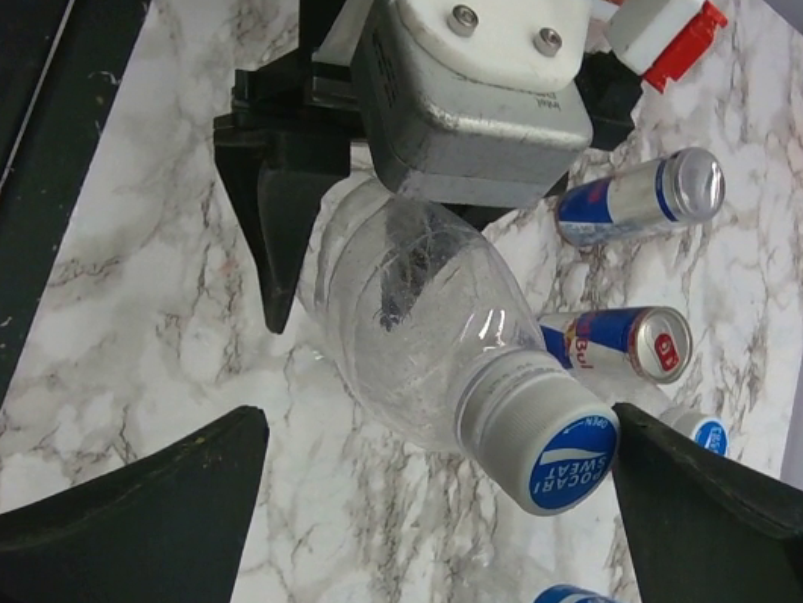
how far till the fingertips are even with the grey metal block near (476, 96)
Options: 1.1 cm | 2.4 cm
2.4 cm
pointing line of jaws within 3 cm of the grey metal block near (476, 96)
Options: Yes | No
No
